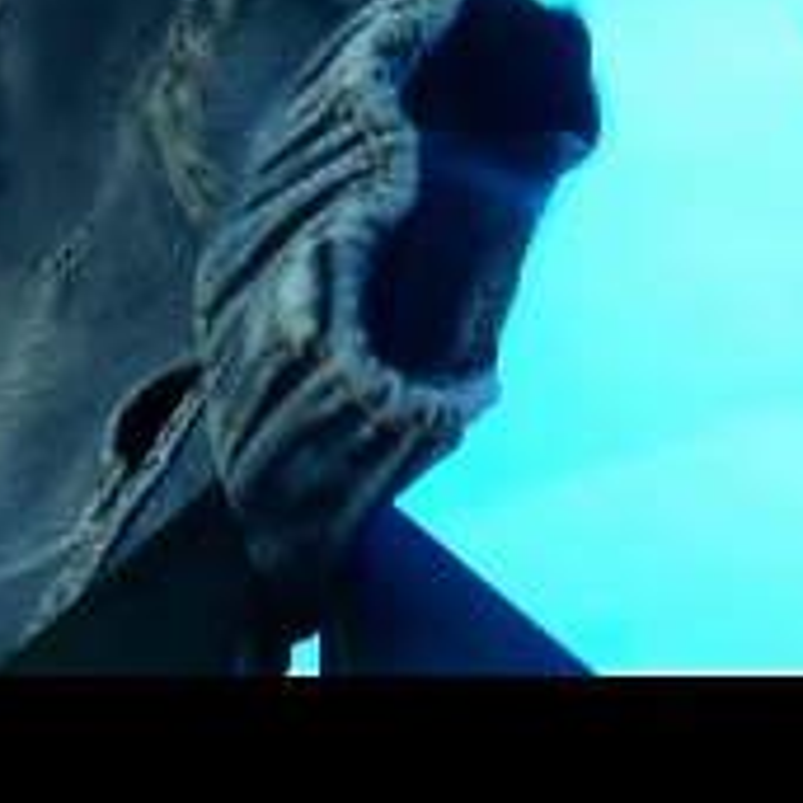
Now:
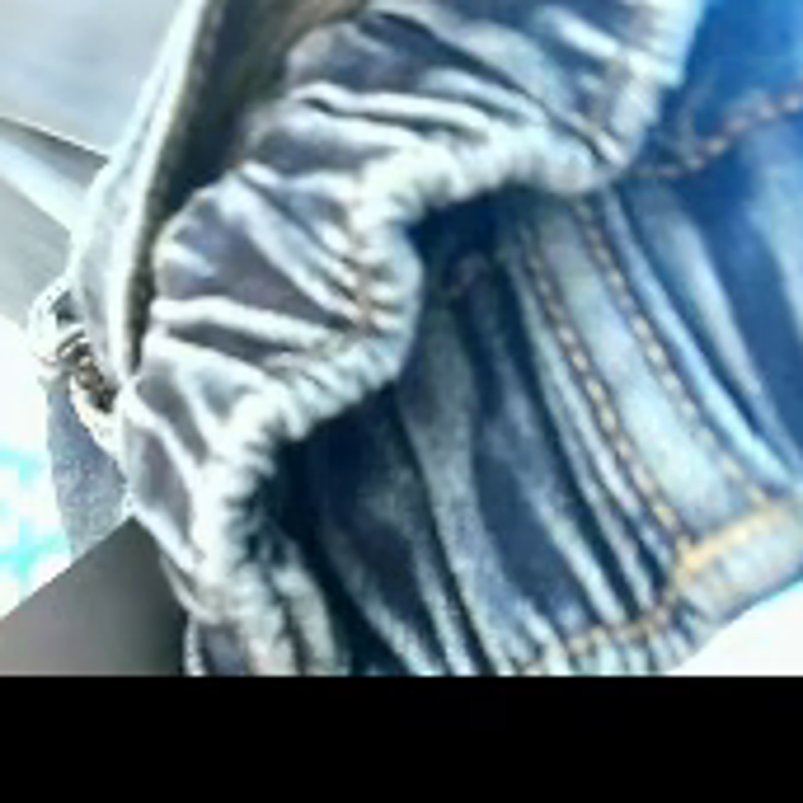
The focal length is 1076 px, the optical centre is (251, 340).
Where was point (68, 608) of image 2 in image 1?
on the gripper
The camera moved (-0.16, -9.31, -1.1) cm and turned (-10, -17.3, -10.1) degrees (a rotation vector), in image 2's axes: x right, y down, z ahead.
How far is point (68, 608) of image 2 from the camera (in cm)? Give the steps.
Match in image 1: it moves with the camera, so can't triangulate
Depth by eye ≈ 11.2 cm
